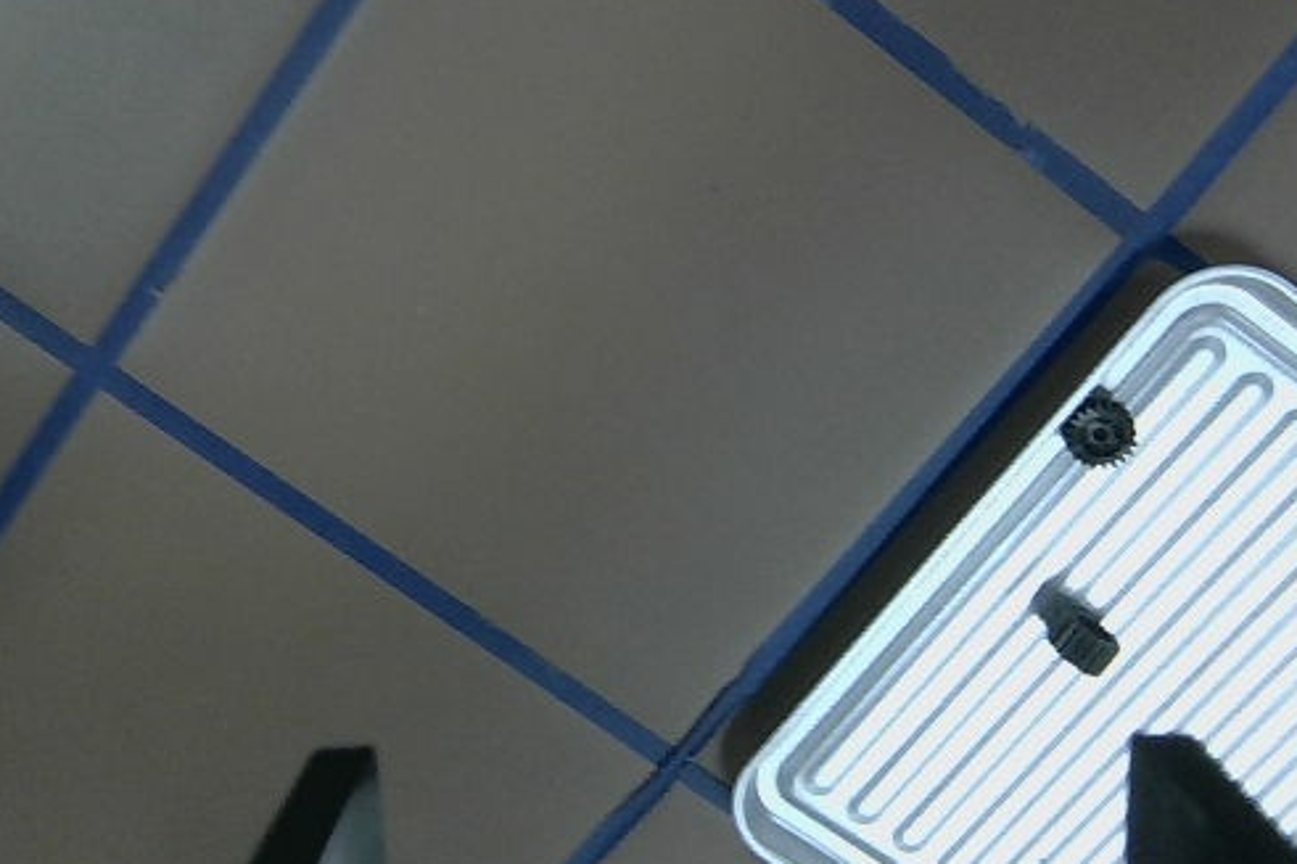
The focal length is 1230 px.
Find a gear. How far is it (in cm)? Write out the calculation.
Pixel: (1100, 432)
Opposite edges: (1075, 457), (1124, 409)
Apparent span = sqrt((1124 - 1075)**2 + (457 - 409)**2) = 69 px
Physical span ~ 2.1 cm
Distance from the camera = focal length * physical span / apparent span = 1230 * 2.1 / 69 = 37.4 cm
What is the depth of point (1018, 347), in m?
0.39
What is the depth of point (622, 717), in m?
0.43
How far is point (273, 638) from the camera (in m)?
0.43
